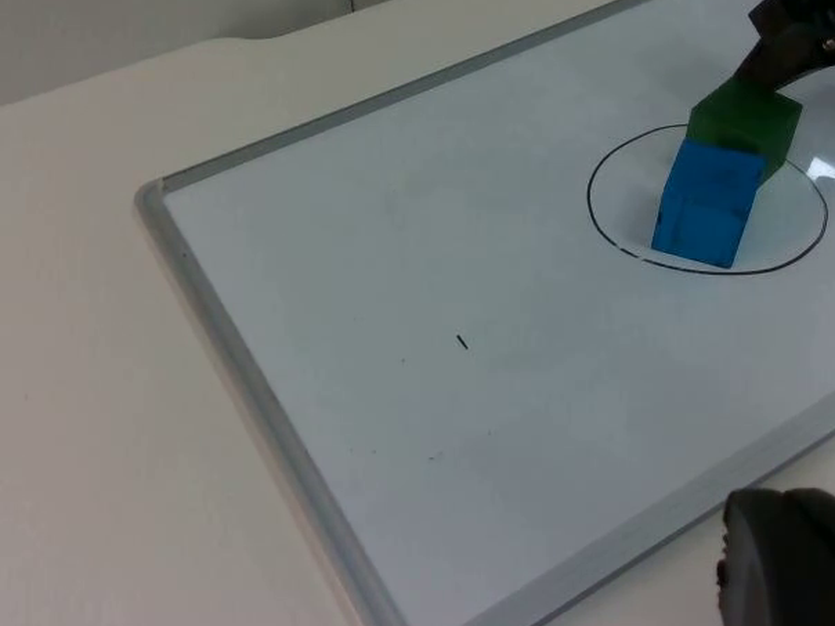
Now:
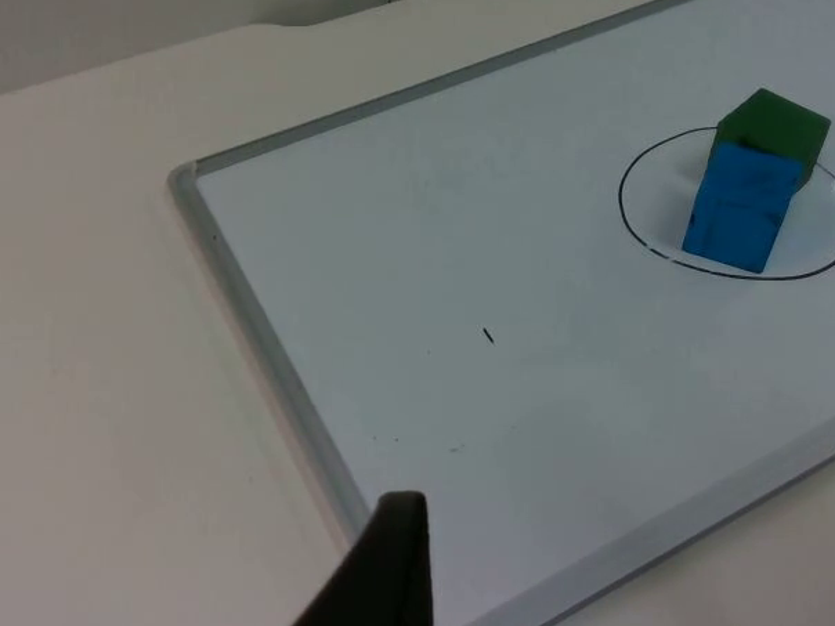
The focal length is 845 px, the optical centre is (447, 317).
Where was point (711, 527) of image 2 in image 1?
[688, 524]
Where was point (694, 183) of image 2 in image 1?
[660, 182]
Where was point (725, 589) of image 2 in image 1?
[704, 585]
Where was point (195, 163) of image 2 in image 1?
[161, 181]
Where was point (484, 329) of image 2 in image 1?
[458, 336]
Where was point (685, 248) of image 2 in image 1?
[654, 246]
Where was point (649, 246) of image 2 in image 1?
[618, 246]
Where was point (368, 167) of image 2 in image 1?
[336, 178]
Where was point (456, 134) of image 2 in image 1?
[424, 141]
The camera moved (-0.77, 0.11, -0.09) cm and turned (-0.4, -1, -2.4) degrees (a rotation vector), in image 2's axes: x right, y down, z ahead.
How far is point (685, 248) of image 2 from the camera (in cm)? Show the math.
Same point in image 1: (654, 246)
Lens distortion: small
Corrected for the turn = (654, 246) rotated by (0.4, 1, 2.4) degrees = (673, 249)
Parallax in x = 673 - 685 = -12 px
Pixels from centre = 673 - 447 = 226 px
Depth = (focal length * move right - pixels from centre * move ahead) / parallax = (845 * (-0.77) - 226 * (-0.09)) / (-12) = (-650.65 - (-20.34)) / (-12) = -630.31 / (-12) = 52.5 cm
